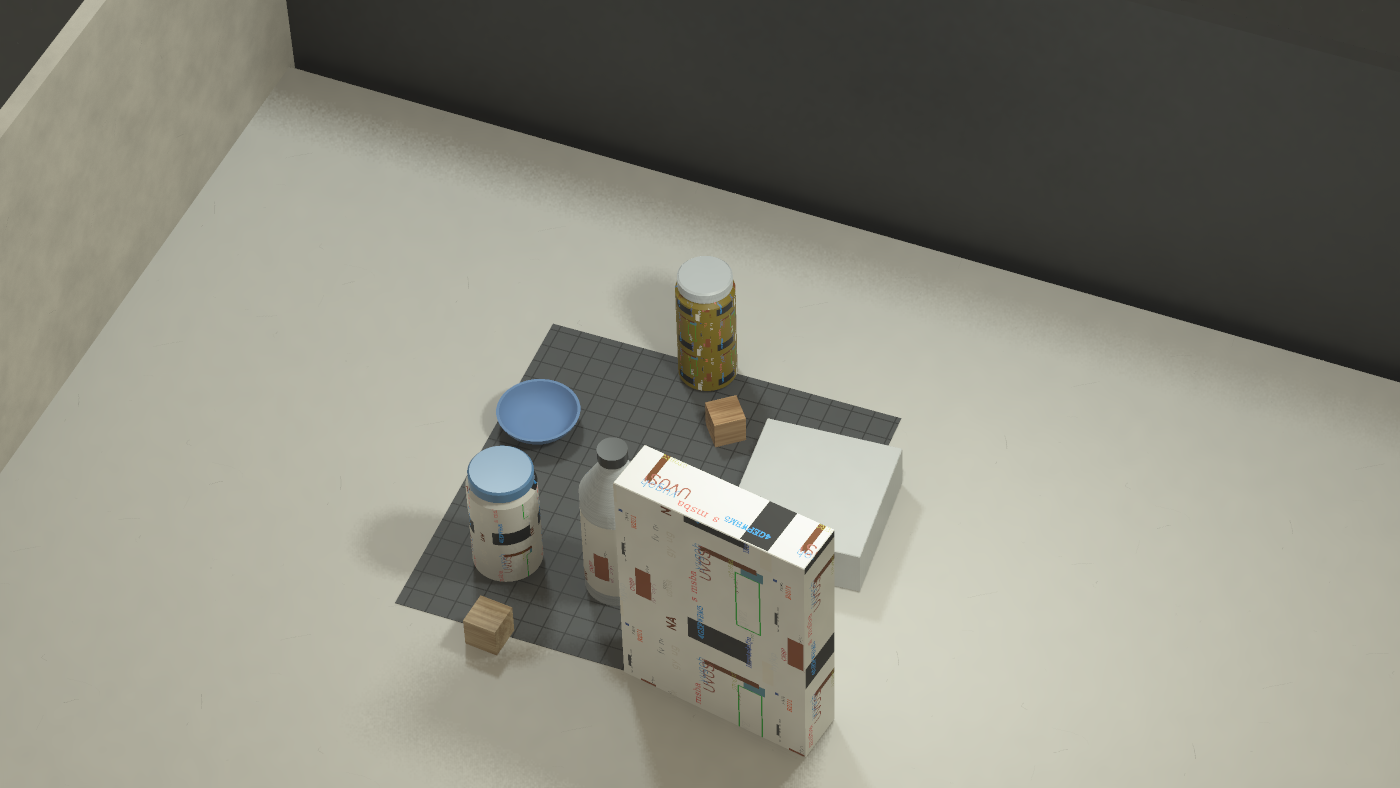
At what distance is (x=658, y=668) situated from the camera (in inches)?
157.73

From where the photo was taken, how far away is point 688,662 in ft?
13.026

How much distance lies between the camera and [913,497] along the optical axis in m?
4.189

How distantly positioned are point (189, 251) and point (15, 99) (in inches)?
16.56

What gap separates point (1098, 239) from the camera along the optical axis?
14.197 ft

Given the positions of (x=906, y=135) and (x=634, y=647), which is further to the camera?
(x=906, y=135)

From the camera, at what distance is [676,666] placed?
3987mm

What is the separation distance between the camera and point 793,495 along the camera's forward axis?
4122 millimetres

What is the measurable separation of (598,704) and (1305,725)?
679 millimetres

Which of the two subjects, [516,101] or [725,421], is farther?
[516,101]

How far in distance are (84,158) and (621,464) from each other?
672 millimetres

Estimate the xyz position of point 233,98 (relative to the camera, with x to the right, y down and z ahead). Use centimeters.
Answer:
(-50.7, -32.1, 452.1)

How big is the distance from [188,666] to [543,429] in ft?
1.485

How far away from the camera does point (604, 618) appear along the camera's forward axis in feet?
13.423

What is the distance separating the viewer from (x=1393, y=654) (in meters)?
4.038

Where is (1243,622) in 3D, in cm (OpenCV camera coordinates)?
(53.2, 22.3, 407.0)
